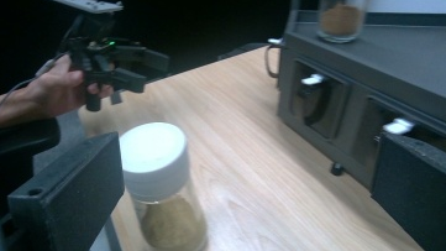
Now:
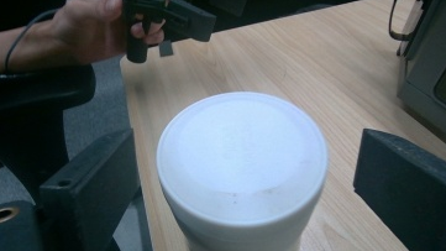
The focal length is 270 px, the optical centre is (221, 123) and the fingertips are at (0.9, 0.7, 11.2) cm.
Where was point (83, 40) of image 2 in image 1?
[51, 100]
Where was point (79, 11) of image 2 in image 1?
[51, 82]
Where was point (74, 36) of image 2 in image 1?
[45, 98]
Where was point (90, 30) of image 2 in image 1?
[58, 93]
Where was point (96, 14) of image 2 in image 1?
[64, 83]
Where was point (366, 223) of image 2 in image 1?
[254, 196]
